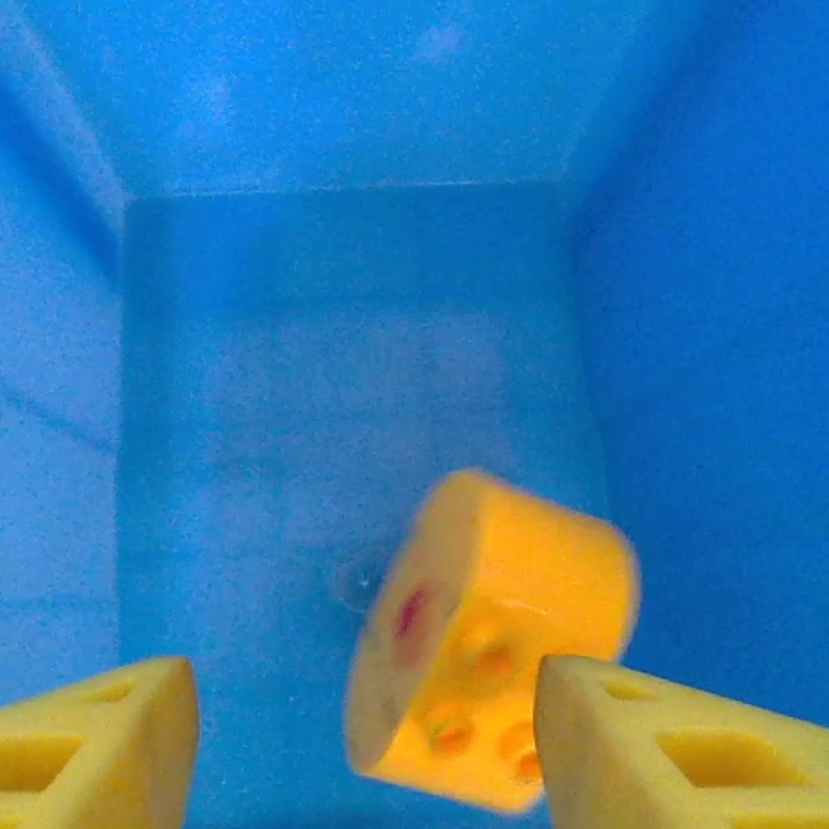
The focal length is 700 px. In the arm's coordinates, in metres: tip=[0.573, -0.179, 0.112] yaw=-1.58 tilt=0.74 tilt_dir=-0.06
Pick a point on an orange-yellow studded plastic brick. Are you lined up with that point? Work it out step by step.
Orange-yellow studded plastic brick: pixel (496, 624)
Going straight down, the gripper lands at: (347, 667)
Offset right in the picture ≈ 0.021 m
Offset up in the picture ≈ 0.008 m
Picture right, in the arm's axes = (cos(yaw), sin(yaw)) = (cos(-1.58), sin(-1.58)) = (-0.009, -1.000)
Picture up, in the arm's axes = (-sin(yaw), cos(yaw)) = (1.000, -0.009)
Move = offset right · picture right + offset up · picture up = 0.021 · (-0.009, -1.000) + 0.008 · (1.000, -0.009) = (0.008, -0.021) m
Goal = tip + move = (0.573, -0.179) + (0.008, -0.021) = (0.581, -0.200) m
Distance to move = √(0.008² + (-0.021)²) = 0.022 m
Lined up (within 0.02 m)? 0.022 ≥ 0.02, so no
